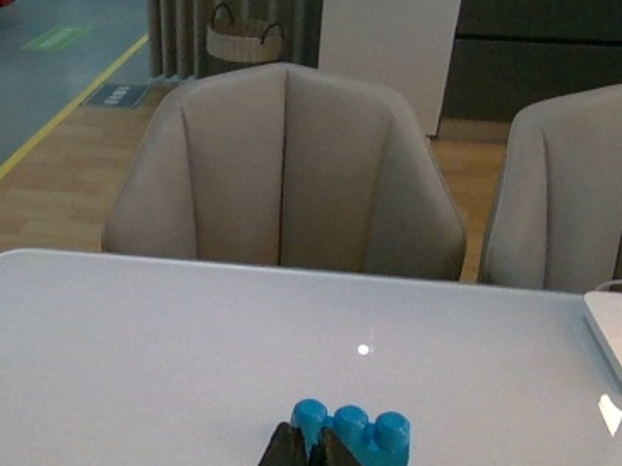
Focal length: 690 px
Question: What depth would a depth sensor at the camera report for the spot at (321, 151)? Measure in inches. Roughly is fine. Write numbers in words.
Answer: Thirty-seven inches.

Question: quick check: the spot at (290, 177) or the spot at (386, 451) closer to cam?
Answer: The spot at (386, 451).

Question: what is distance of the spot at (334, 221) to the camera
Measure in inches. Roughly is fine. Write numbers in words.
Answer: Thirty-eight inches.

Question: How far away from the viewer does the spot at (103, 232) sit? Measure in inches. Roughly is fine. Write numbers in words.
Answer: Thirty-six inches.

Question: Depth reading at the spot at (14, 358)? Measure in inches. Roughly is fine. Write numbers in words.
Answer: Twenty-five inches.

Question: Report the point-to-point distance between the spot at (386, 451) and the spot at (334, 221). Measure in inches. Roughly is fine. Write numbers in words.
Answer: Twenty inches.

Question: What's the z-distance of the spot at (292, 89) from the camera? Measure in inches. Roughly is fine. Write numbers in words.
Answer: Thirty-seven inches.

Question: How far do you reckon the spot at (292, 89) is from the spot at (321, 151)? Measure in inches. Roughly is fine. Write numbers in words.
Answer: Four inches.

